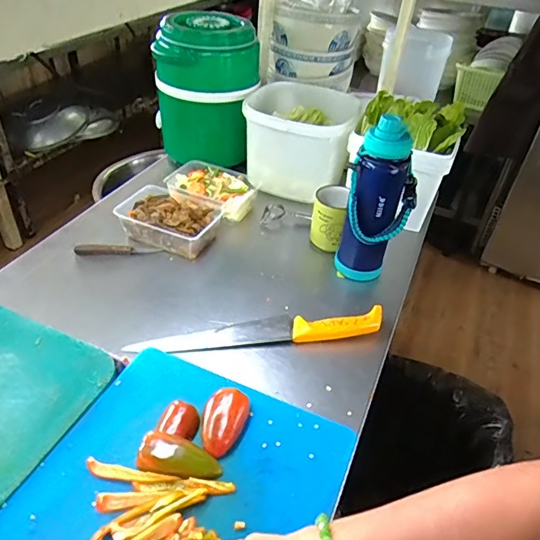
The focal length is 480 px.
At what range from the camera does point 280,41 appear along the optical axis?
102.4cm

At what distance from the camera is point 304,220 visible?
3.013ft

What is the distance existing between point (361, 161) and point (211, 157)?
45.4 cm

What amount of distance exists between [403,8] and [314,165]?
13.96 inches

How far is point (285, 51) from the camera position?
1021 mm

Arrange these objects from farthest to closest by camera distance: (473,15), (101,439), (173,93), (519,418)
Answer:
(473,15), (519,418), (173,93), (101,439)

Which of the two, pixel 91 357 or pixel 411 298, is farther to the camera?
pixel 411 298

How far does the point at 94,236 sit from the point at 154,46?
15.95 inches

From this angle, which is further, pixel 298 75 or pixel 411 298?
pixel 411 298

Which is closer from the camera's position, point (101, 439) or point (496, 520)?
point (496, 520)

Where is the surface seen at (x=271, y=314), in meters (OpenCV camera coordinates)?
(0.002, 0.068, 0.723)

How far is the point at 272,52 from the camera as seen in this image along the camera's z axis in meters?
1.040

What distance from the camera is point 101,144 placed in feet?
7.483

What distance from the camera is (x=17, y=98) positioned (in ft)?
6.733

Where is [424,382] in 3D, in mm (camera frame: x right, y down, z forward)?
(330, 241, 1019)

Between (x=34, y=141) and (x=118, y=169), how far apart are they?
668 mm

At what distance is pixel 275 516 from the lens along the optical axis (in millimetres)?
491

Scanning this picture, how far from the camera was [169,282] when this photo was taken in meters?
0.772

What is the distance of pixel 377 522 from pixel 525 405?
1.508 meters

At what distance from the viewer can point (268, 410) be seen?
58.0 centimetres

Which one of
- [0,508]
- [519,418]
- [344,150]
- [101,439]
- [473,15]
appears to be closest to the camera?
[0,508]

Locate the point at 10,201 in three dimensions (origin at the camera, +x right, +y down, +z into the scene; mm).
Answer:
(-1085, -288, 1991)

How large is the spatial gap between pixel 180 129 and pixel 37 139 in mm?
1398
